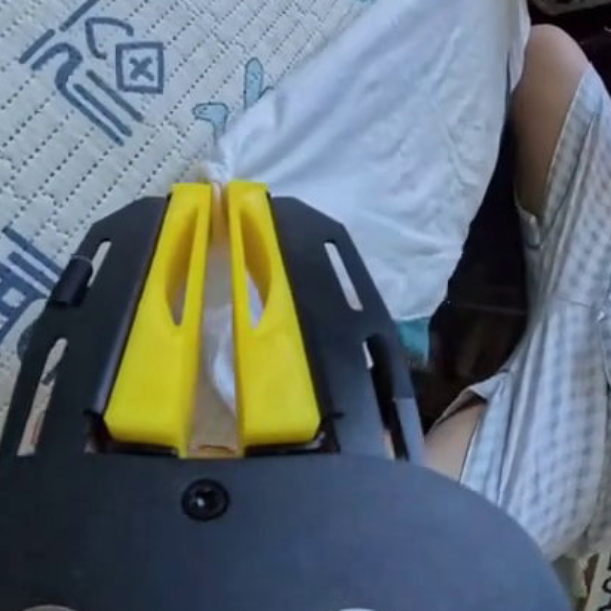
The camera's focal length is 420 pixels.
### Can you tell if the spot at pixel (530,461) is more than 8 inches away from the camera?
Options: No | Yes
Yes

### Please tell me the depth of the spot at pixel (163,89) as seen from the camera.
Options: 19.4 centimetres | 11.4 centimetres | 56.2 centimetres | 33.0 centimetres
19.4 centimetres

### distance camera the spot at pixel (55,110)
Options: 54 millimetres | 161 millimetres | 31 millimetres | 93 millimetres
161 millimetres

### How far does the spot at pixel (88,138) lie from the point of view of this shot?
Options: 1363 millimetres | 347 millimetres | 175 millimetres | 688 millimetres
175 millimetres

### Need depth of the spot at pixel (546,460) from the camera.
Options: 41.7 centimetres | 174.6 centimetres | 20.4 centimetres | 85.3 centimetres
41.7 centimetres

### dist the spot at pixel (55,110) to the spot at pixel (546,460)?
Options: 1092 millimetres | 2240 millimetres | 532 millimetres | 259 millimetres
532 millimetres

